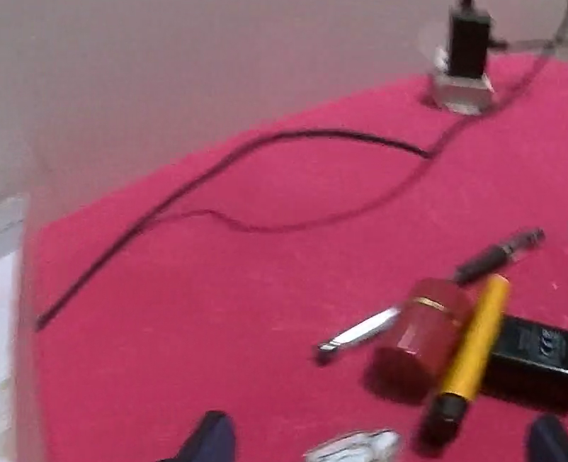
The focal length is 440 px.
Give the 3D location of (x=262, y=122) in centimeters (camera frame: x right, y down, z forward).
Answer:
(-2.3, -10.4, 41.1)

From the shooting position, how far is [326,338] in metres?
0.196

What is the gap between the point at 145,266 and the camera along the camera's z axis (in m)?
0.266

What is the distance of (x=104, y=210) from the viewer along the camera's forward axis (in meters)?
0.336

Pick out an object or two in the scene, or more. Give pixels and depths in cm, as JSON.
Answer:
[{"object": "yellow pen-like stick", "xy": [471, 350], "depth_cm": 15.1}, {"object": "dark pen", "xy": [499, 254], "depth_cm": 20.9}, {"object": "white tray", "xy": [18, 300], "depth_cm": 20.4}, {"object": "red cylinder", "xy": [428, 336], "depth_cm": 15.5}, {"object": "black plug adapter", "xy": [542, 357], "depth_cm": 14.2}]

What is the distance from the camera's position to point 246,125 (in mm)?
403

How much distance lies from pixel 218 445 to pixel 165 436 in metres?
0.085

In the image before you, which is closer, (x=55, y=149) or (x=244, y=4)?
(x=55, y=149)

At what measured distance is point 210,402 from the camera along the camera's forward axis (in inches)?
7.05

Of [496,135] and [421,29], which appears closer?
[496,135]

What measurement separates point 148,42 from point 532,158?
32.0 centimetres

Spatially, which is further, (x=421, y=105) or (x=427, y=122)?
(x=421, y=105)

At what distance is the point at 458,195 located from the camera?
273 mm

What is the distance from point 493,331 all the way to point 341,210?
5.43 inches

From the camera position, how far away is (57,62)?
0.956 ft

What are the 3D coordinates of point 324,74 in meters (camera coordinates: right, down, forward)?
(0.034, -0.157, 0.420)

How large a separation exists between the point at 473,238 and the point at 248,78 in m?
0.251

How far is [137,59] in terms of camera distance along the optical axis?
325 millimetres
